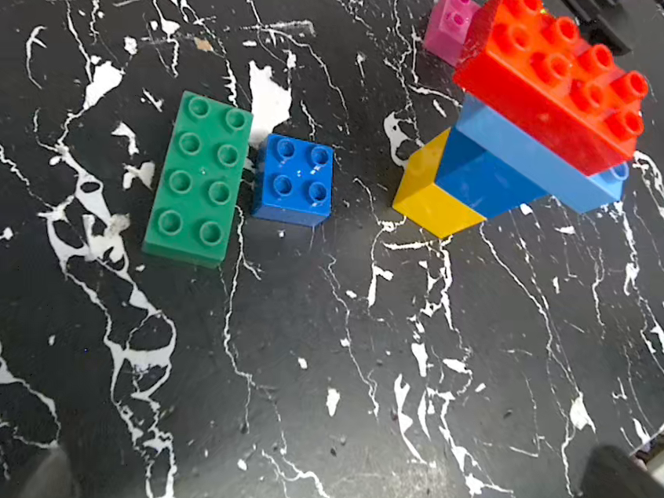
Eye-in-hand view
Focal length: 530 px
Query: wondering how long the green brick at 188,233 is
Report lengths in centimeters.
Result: That's around 6.5 cm.
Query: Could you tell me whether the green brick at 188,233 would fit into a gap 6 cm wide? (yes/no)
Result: yes
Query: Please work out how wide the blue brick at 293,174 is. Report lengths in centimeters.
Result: Somewhere near 3.3 cm.
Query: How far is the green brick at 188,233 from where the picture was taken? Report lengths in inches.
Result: Roughly 8.1 in from the viewpoint.
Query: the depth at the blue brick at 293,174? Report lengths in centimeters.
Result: The depth is 23.1 cm.
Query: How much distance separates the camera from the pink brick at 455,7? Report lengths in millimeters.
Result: That's 297 mm.
